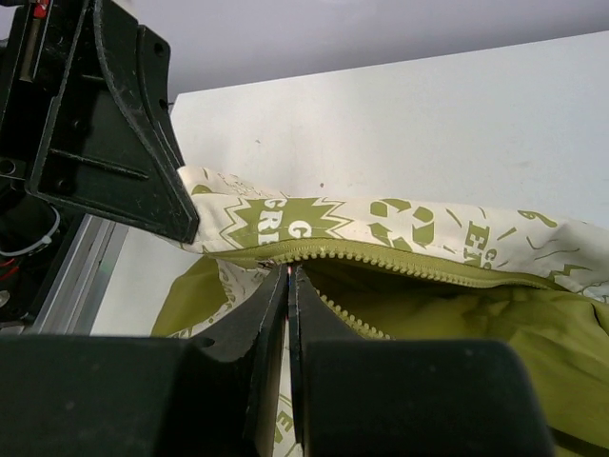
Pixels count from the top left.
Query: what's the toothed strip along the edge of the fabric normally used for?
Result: opening and closing the bag
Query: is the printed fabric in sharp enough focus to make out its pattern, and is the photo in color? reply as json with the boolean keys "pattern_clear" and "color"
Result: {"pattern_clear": true, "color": true}
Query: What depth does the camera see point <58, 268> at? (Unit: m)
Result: 0.360 m
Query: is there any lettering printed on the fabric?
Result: yes, there are green letters printed on it.
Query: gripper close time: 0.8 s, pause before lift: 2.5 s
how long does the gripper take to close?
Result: the gripper takes 0.8 s to close.
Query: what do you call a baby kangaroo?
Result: a joey
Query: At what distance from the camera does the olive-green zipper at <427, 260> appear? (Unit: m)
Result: 0.168 m
